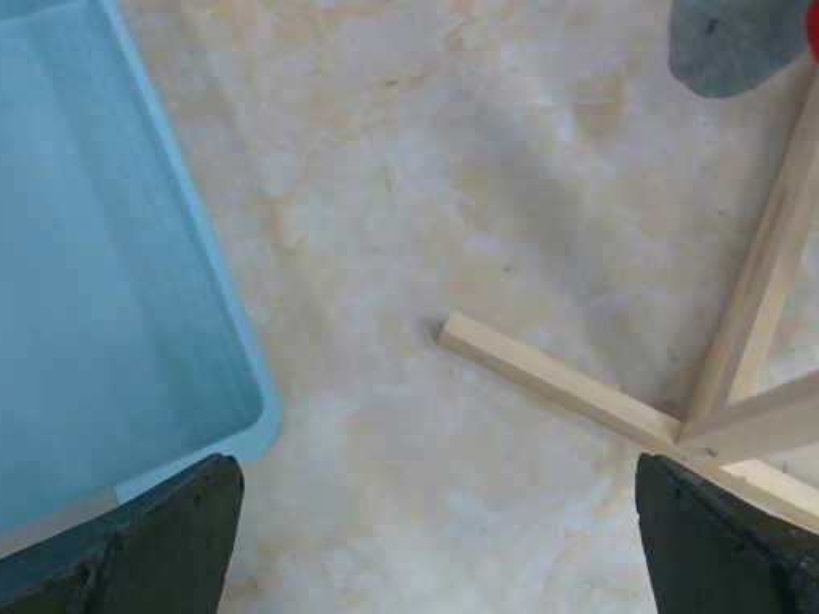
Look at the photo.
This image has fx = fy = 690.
Prompt: If you push the grey sock at (736, 39) sideways from its left side, as seen from the camera, does it move toward the gripper or away from the gripper?
A) toward the gripper B) away from the gripper
Response: B)

Prompt: In a right-to-left scan of the image, is the grey sock at (736, 39) met before or after the midpoint?
A) before B) after
Response: A)

